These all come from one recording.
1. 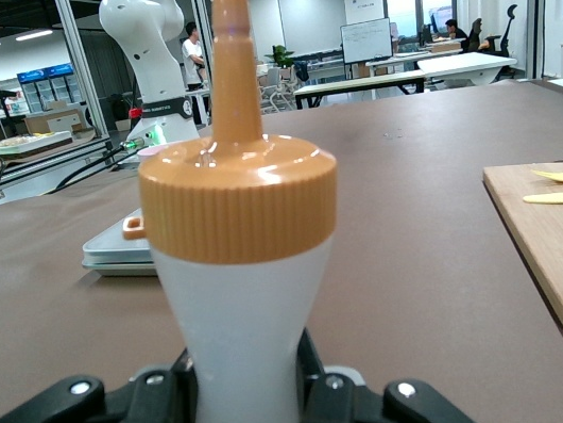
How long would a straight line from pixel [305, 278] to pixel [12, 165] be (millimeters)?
Approx. 1782 mm.
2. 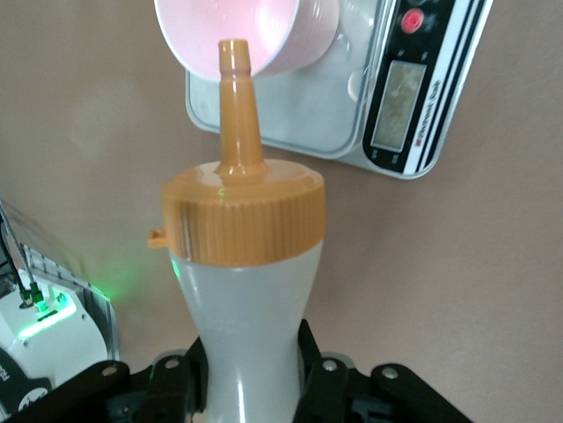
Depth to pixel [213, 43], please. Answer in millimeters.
Approx. 168 mm.
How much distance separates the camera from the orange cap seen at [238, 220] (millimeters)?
Approx. 87 mm.
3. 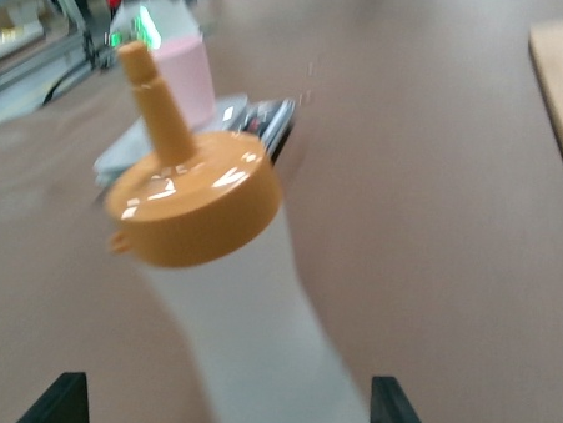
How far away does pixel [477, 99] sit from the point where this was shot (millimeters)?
Approx. 481 mm.
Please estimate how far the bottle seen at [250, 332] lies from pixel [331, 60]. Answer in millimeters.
Approx. 598 mm.
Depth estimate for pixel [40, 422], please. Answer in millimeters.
Approx. 117 mm.
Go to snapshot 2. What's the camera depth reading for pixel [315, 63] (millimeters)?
Approx. 221 mm.
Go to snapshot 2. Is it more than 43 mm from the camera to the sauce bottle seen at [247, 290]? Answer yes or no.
Yes.
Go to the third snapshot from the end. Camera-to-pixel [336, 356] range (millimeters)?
Approx. 279 mm.
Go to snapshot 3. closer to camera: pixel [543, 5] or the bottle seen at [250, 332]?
The bottle seen at [250, 332].
